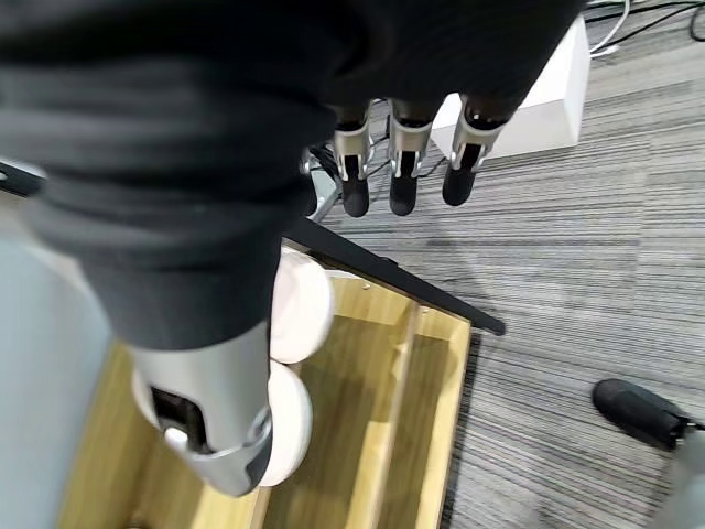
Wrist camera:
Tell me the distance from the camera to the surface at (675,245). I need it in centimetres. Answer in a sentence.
The distance between the lens and the surface at (675,245) is 48.5 cm.

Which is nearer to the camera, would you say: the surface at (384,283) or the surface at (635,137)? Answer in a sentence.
Depth-wise, of the surface at (384,283) and the surface at (635,137), the nearer is the surface at (384,283).

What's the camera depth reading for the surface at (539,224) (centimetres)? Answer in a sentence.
The surface at (539,224) lies at roughly 61.0 cm from the camera.

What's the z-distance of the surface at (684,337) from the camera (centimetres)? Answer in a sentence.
In this image, the depth of the surface at (684,337) is roughly 45.4 cm.

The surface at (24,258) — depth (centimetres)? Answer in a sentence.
The surface at (24,258) lies at roughly 31.6 cm from the camera.

